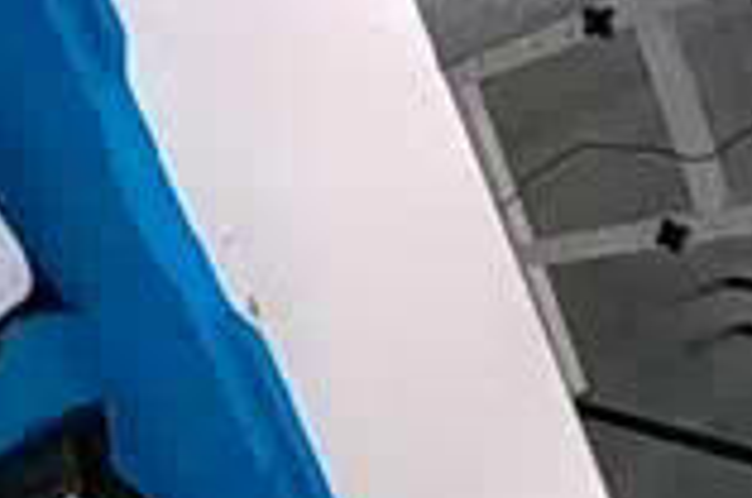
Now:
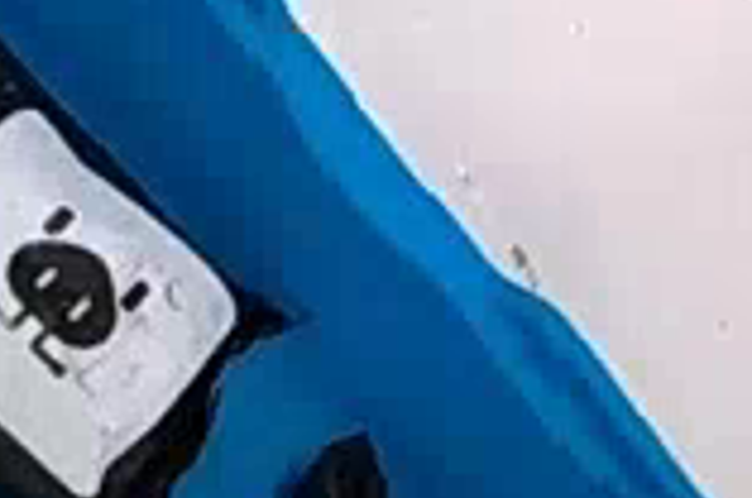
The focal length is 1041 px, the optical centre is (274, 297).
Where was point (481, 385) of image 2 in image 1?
[198, 380]
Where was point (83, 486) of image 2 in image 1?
out of view
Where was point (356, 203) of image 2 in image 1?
[141, 227]
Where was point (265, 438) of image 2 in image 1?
[26, 392]
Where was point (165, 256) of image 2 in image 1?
out of view
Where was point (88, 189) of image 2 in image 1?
out of view
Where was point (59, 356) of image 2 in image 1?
out of view
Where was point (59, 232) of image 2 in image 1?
out of view
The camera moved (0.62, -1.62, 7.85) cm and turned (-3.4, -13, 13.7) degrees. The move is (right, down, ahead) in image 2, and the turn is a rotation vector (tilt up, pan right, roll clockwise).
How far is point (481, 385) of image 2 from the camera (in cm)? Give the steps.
In image 1: (198, 380)
Lens distortion: small
With the camera's turn undone = (198, 380) rotated by (3.4, 13, -13.7) degrees = (448, 306)
Parallax in y = 306 - 385 = -79 px
Pixels from centre = 306 - 297 = 9 px
Depth = (focal length * move down - pixels from centre * move ahead) / parallax = (1041 * (-1.62) - 9 * 7.85) / (-79) = (-1686.42 - 70.65) / (-79) = -1757.07 / (-79) = 22.2 cm
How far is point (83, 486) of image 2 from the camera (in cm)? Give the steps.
In image 1: out of view, so can't triangulate
Depth ≈ 20.4 cm
